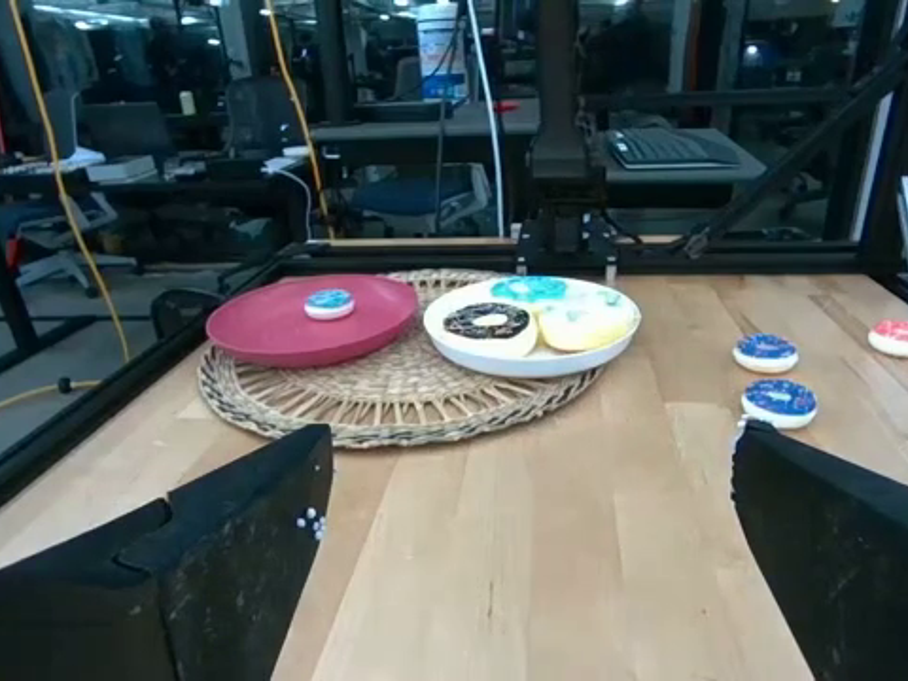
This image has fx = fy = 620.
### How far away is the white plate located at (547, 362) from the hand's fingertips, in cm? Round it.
About 37 centimeters

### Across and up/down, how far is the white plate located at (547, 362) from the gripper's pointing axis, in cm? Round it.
Right 4 centimeters, down 12 centimeters

